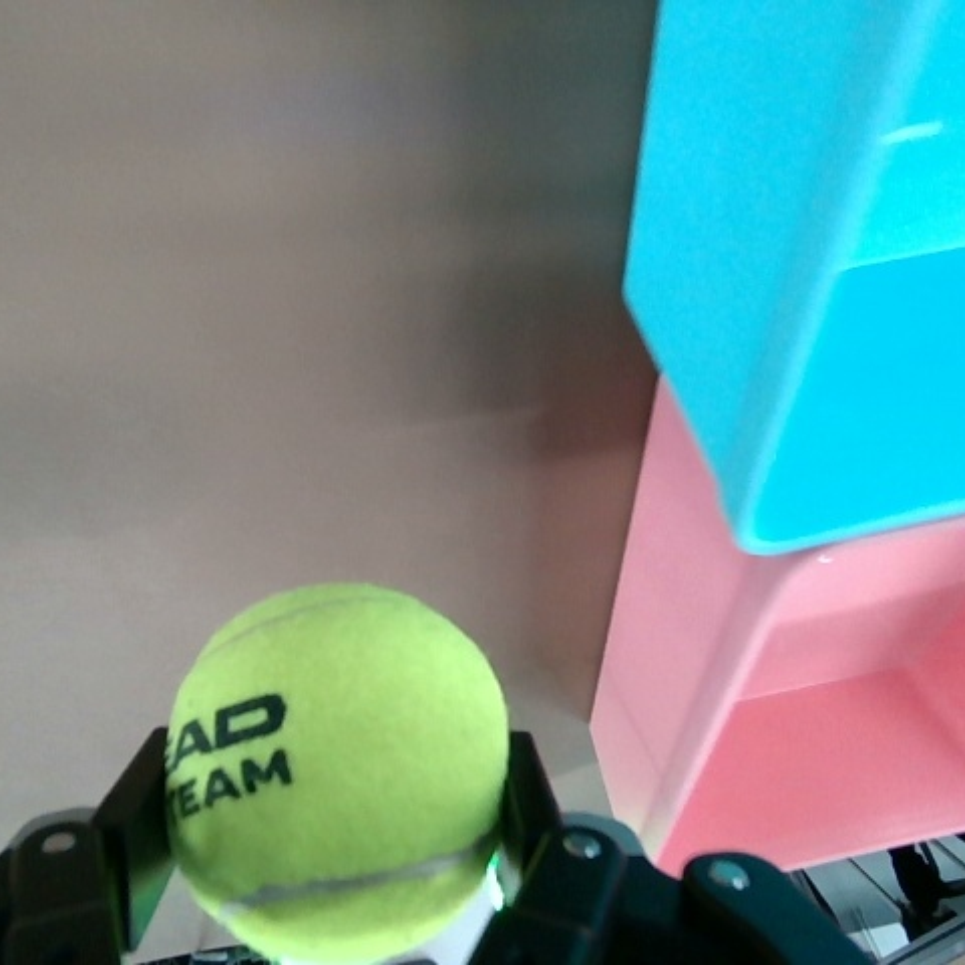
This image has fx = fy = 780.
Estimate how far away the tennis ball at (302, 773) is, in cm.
12.7
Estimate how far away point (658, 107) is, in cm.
19.0
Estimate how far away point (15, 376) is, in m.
0.216
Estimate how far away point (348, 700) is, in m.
0.120
